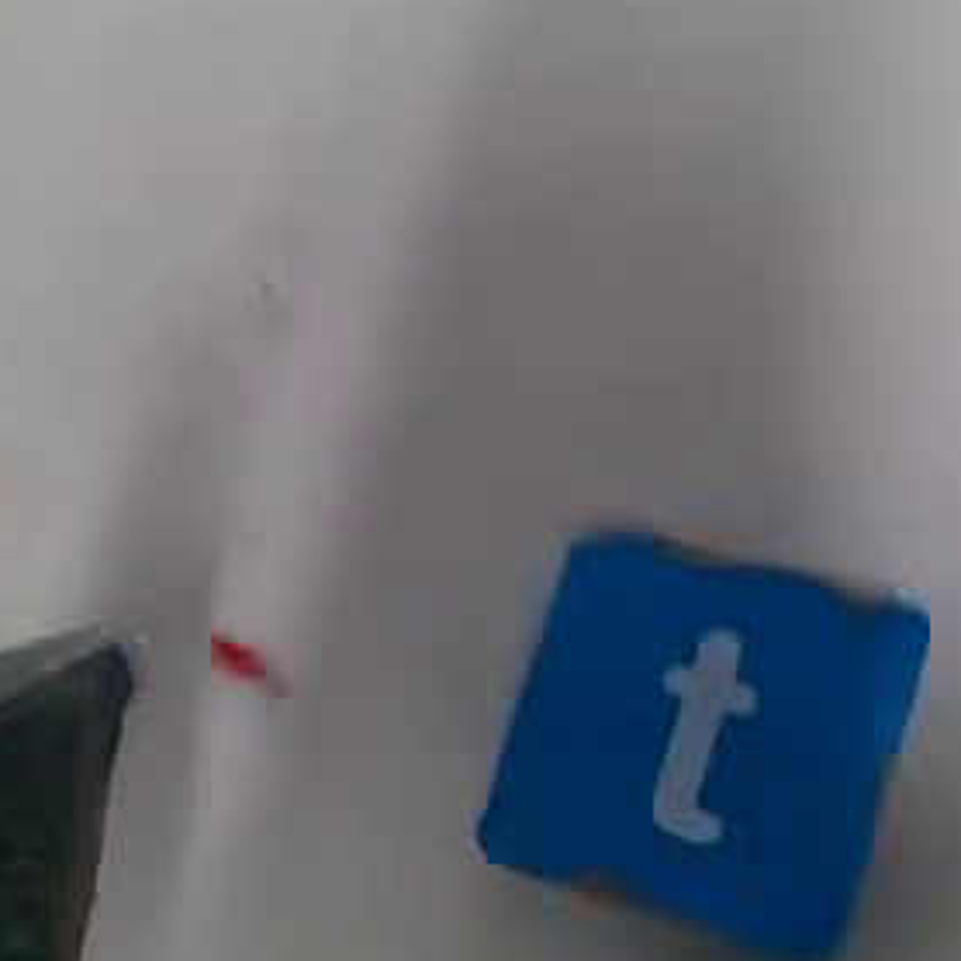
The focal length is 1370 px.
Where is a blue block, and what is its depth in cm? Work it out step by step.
Location: (717, 706)
Edges: (523, 689), (878, 791)
Apparent size = √((878 − 523)² + (791 − 689)²) = 369 px
True size ≈ 3.1 cm
Distance from the camera = focal length × true size ÷ apparent size = 1370 × 3.1 ÷ 369 = 11.5 cm
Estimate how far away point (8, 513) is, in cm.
14.6
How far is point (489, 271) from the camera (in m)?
0.145
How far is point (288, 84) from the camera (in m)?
0.154
